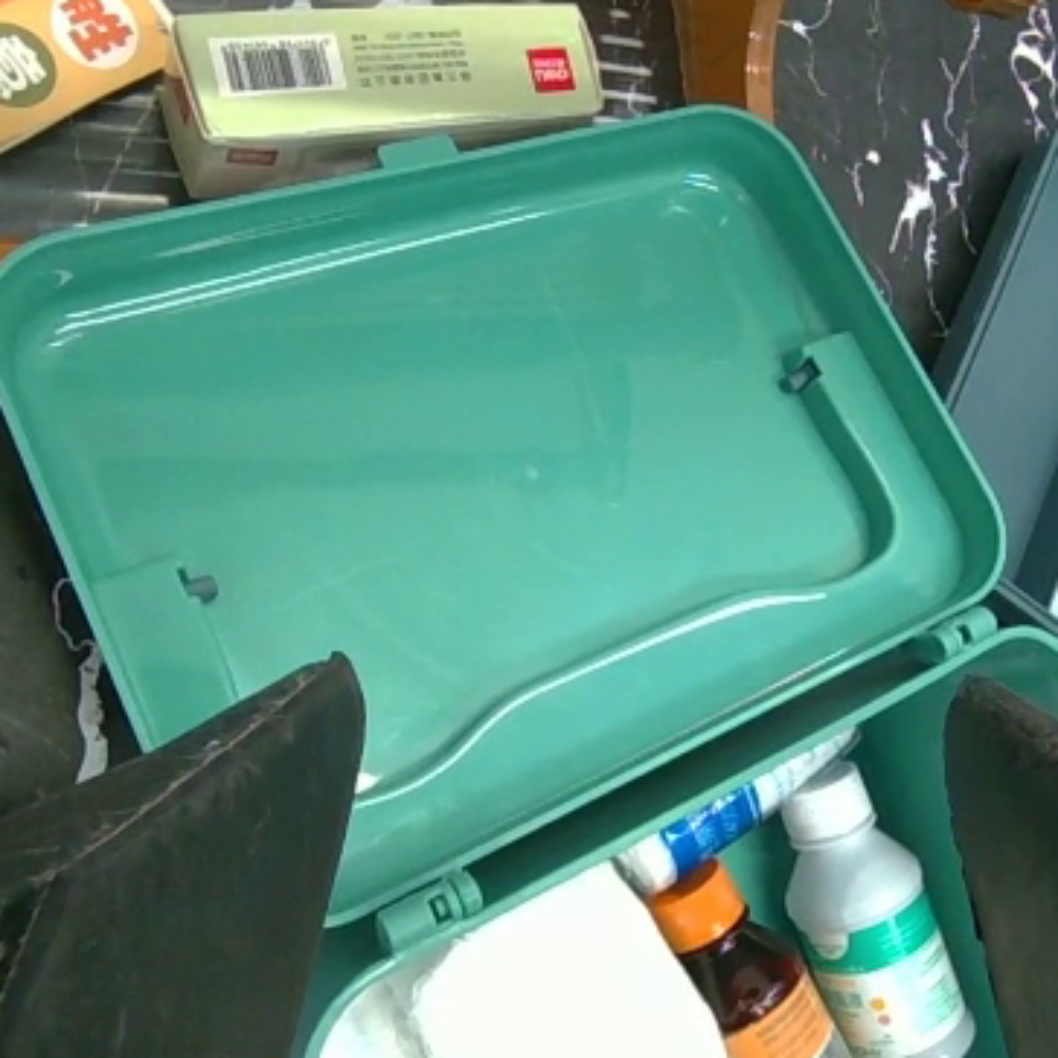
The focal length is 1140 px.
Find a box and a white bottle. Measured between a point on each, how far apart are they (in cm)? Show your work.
Box: at (277, 94), depth ≈ 29.0 cm
White bottle: at (858, 905), depth ≈ 35.5 cm
Offset across the image ≈ 27.8 cm
Depth offset = 35.5 − 29.0 = 6.5 cm
Total distance = √(offset across the image² + depth offset²) = √(27.8² + 6.5²) = 28.5 cm
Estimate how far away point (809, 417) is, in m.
0.320
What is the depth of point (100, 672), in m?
0.308
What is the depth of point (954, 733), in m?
0.142
